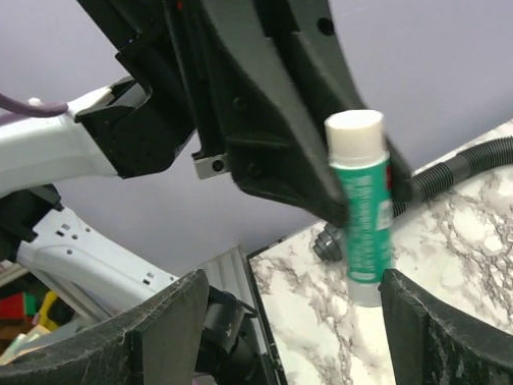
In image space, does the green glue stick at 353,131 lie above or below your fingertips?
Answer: above
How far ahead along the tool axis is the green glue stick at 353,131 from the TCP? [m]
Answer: ~0.02 m
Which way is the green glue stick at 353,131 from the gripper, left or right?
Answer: right
